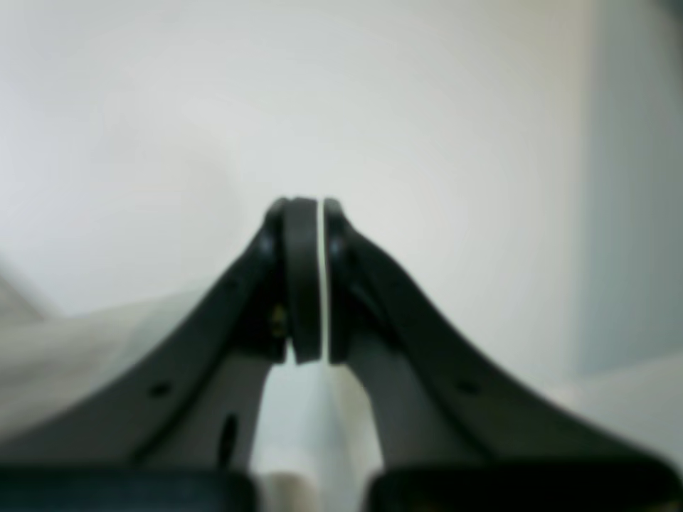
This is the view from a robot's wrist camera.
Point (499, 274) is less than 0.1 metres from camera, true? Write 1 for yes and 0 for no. 0
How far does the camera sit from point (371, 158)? about 0.178 metres
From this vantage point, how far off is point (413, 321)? about 0.074 metres
